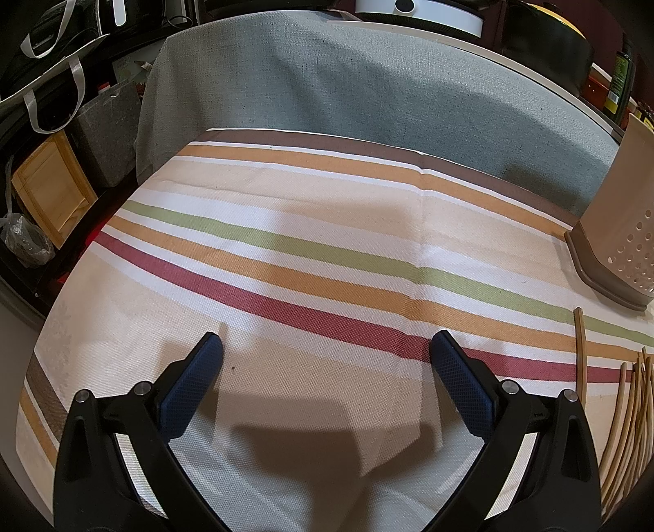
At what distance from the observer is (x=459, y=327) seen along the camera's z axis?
0.118 m

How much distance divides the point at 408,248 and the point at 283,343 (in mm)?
92

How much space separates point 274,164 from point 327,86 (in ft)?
0.628

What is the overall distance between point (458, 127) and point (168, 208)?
1.155 feet

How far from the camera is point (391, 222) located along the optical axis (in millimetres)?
163

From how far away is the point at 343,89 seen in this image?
11.38 inches

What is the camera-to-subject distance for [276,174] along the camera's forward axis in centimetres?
19.6

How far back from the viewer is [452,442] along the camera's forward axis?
0.083 metres

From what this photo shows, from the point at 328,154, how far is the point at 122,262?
0.197 m

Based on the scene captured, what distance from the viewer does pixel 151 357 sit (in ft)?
0.346

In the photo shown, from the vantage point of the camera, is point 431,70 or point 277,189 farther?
point 431,70

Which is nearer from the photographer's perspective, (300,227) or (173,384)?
(173,384)

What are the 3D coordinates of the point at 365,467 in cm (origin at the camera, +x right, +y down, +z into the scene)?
(1.6, 8.6, 8.0)

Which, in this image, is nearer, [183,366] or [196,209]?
[183,366]

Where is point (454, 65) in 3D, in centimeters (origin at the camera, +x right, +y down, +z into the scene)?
(17.1, -26.8, 22.7)

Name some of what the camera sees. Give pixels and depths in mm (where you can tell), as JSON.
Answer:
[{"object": "striped tablecloth", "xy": [311, 254], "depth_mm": 147}, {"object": "wooden board", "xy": [49, 188]}]

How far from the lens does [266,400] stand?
99 millimetres

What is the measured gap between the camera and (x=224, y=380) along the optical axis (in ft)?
0.336
